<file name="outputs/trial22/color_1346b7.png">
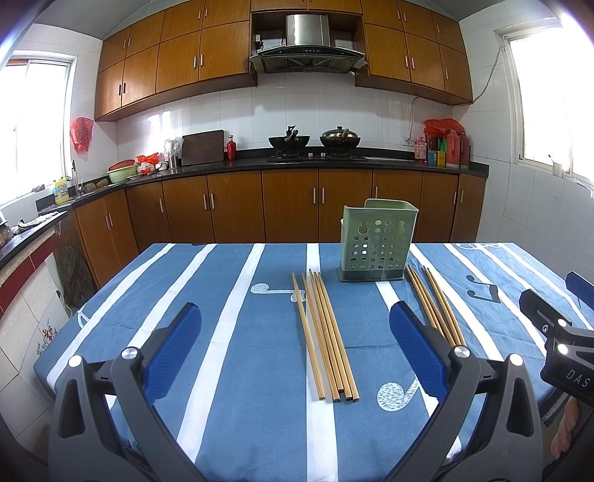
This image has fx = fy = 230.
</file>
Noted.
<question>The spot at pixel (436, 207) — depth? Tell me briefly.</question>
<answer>The depth is 155.8 cm.</answer>
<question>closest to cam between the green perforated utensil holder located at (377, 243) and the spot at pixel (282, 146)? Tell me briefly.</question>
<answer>The green perforated utensil holder located at (377, 243) is closer.</answer>
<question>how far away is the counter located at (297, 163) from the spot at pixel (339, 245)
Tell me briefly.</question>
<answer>They're about 101.4 cm apart.</answer>
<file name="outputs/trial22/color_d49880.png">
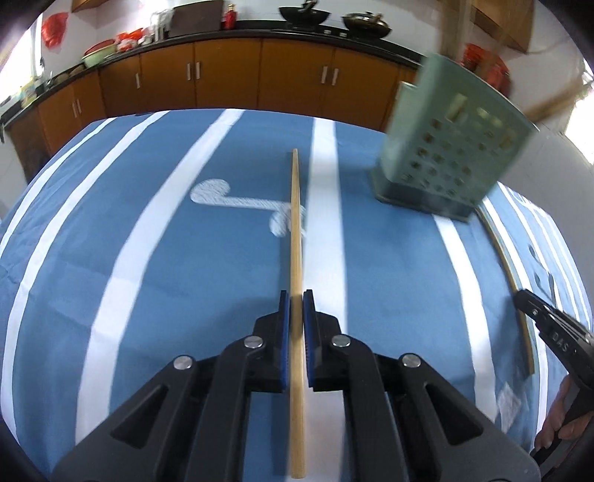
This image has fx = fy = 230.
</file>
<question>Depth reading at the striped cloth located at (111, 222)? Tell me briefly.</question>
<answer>The camera is 14.6 cm from the striped cloth located at (111, 222).</answer>
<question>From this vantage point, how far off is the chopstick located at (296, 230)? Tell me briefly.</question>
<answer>The camera is 15.9 cm from the chopstick located at (296, 230).</answer>
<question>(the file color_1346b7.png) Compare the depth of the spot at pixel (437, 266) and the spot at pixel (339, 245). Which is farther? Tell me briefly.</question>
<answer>The more distant is the spot at pixel (339, 245).</answer>
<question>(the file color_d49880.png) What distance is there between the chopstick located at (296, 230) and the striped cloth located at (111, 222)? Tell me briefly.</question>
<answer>15.7 cm</answer>
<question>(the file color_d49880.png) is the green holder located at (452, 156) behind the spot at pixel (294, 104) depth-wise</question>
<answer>nope</answer>
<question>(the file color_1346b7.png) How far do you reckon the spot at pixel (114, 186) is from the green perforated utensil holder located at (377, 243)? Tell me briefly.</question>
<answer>183.9 cm or so.</answer>
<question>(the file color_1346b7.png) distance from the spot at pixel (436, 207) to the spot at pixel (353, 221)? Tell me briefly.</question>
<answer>Close to 158.8 cm.</answer>
